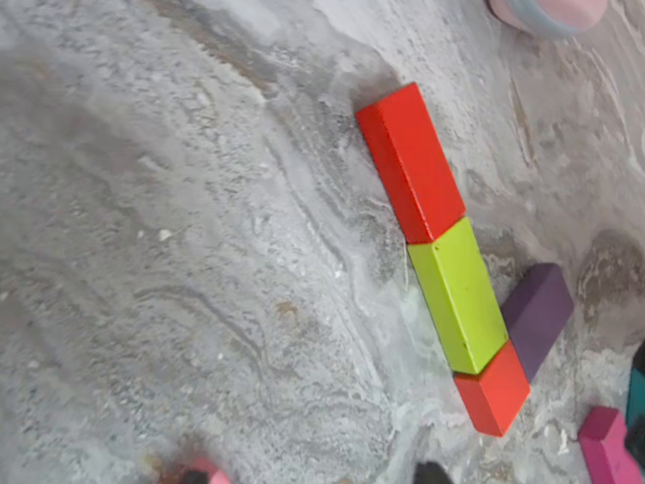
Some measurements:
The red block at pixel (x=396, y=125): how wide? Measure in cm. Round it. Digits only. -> 3
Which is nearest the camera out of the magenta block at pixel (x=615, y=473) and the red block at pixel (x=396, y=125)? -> red block
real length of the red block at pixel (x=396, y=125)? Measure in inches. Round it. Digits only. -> 2
